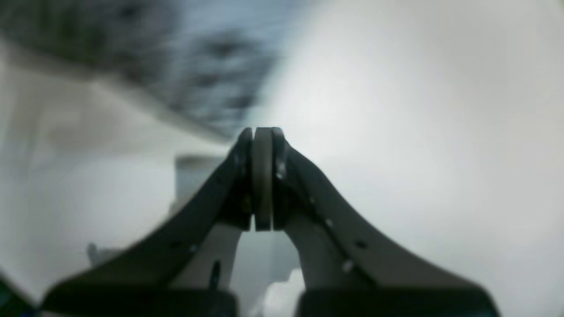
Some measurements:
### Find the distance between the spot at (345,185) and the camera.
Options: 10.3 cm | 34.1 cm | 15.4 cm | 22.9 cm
15.4 cm

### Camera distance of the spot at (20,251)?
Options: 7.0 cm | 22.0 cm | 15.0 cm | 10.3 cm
15.0 cm

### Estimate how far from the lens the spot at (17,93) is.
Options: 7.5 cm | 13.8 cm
13.8 cm

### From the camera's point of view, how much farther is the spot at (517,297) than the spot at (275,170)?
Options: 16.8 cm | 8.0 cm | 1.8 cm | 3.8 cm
8.0 cm

